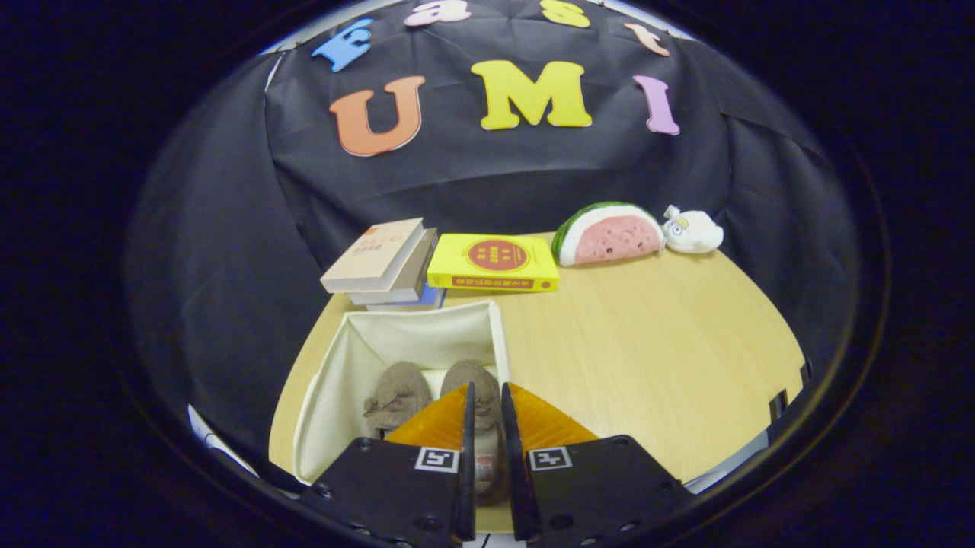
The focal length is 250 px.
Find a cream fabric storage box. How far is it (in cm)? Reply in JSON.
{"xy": [435, 337], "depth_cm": 27.4}
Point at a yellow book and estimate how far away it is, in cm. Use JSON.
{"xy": [482, 261], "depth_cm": 50.1}
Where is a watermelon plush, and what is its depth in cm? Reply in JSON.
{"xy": [611, 230], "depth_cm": 50.2}
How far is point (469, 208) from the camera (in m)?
0.76
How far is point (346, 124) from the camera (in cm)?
54.7
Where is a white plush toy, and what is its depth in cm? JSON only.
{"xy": [692, 233], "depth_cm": 49.2}
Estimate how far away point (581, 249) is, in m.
0.52
